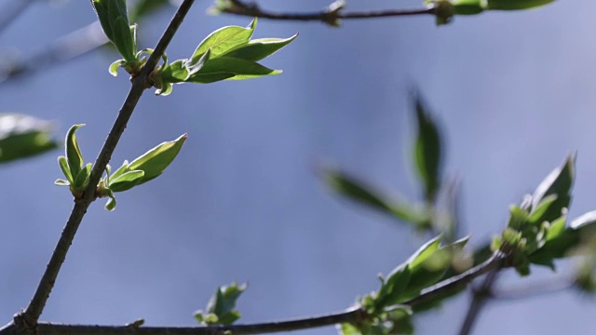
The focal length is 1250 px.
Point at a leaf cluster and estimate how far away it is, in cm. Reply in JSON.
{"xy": [118, 176], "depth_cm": 27.1}
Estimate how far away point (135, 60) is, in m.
0.263
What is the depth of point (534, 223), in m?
0.319
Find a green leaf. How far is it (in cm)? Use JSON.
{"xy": [427, 151], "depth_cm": 38.1}
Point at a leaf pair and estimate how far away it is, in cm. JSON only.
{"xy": [222, 60], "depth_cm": 26.6}
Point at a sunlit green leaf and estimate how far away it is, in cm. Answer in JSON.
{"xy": [260, 48], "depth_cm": 27.0}
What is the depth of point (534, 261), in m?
0.311
